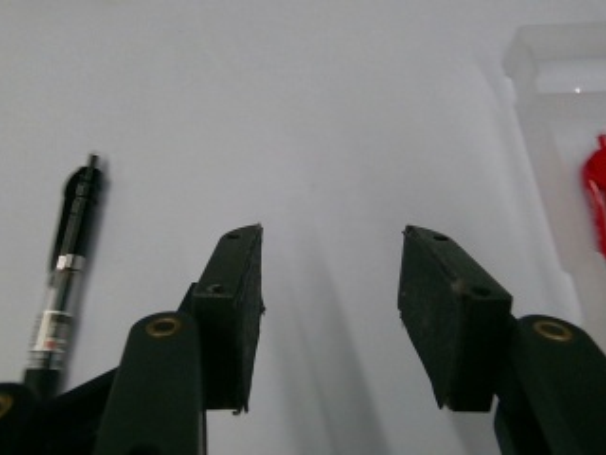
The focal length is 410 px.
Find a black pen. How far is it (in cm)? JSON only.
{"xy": [84, 184], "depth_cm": 18.4}
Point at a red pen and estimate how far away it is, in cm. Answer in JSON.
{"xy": [605, 171], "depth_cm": 17.4}
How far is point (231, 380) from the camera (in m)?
0.075
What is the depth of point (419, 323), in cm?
9.0
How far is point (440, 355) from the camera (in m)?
0.079
